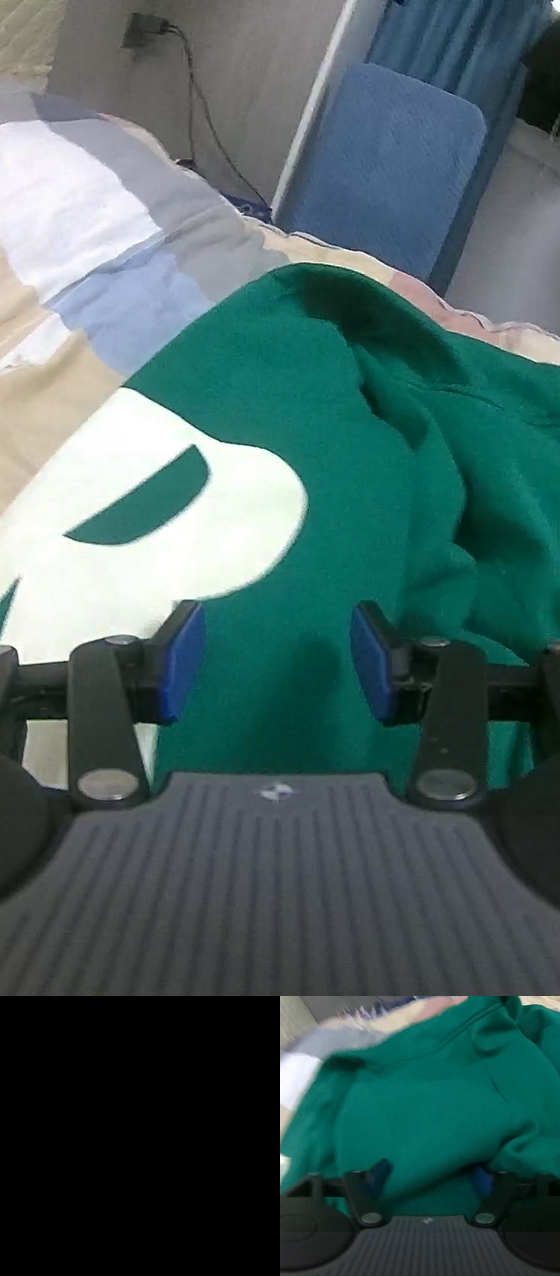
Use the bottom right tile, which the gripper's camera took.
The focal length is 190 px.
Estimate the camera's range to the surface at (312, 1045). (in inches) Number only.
20.0
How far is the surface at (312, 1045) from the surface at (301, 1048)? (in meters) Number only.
0.049
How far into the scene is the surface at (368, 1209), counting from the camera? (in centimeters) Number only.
6.5
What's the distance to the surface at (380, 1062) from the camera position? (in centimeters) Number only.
22.9
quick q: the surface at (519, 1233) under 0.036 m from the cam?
nope
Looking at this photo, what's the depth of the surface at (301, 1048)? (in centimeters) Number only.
50.7
